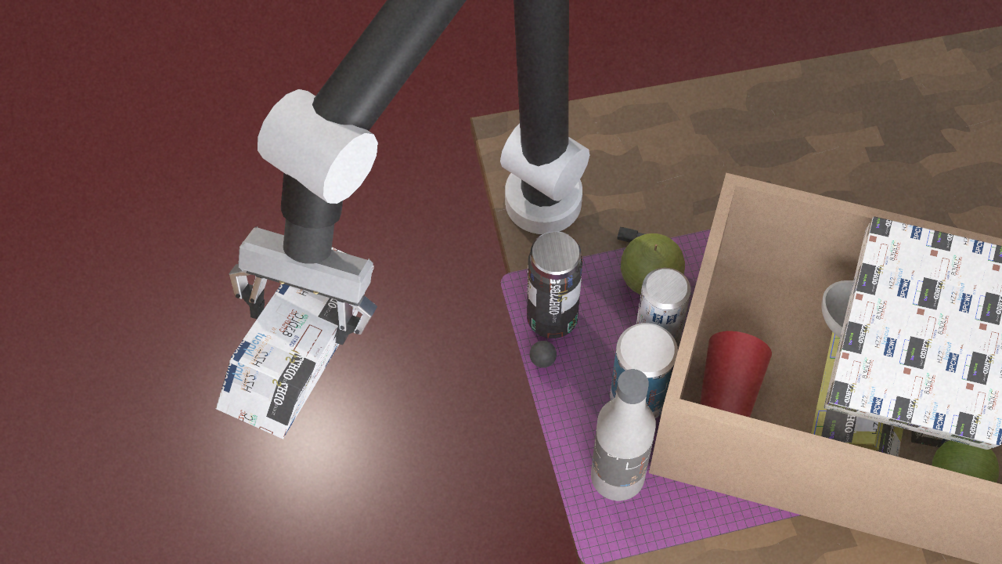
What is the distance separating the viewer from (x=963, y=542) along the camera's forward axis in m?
1.504

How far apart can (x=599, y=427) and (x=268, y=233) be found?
39.3 cm

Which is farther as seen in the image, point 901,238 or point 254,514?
point 254,514

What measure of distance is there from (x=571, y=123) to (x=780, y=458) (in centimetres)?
57.1

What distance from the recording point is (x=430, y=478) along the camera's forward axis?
2342 mm

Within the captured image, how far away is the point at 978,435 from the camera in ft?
4.688

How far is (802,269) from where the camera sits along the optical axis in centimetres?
168.2

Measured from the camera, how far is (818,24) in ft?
9.267

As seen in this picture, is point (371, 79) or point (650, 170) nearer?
point (371, 79)

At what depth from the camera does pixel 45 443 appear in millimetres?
2377

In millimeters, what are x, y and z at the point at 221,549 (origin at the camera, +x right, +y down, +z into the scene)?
(-446, 426, 2282)

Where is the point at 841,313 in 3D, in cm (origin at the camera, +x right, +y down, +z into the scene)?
(37.7, 3.5, 158.1)

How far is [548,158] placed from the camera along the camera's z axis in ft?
5.386

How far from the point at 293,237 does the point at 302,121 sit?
0.395 feet

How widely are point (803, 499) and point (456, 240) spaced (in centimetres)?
116.1

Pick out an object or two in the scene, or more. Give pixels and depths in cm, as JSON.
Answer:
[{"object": "jar", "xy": [553, 284], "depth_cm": 156.5}, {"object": "ball", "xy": [542, 354], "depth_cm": 163.5}]

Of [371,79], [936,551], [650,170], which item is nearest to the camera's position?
[371,79]

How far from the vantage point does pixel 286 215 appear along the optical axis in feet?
4.243
